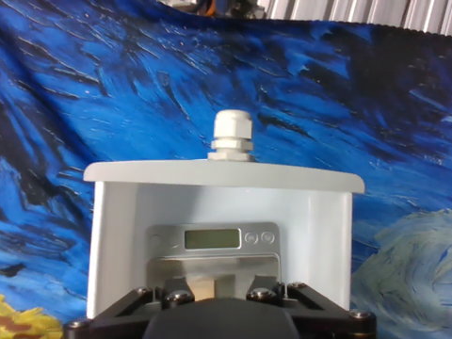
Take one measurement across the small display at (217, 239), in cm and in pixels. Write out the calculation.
Physical span ~ 4.2 cm
Edges: (185, 239), (239, 239)
Span in pixels = 239 - 185 = 54 px
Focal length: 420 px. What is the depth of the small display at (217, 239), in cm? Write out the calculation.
Distance = focal length * physical span / span in pixels = 420 * 4.2 / 54 = 32.7 cm
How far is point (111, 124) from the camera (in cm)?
44.3
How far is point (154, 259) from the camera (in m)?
0.319
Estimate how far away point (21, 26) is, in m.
0.445
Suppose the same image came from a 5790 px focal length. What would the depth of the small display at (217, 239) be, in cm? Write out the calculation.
Distance = focal length * physical span / span in pixels = 5790 * 4.2 / 54 = 450.3 cm
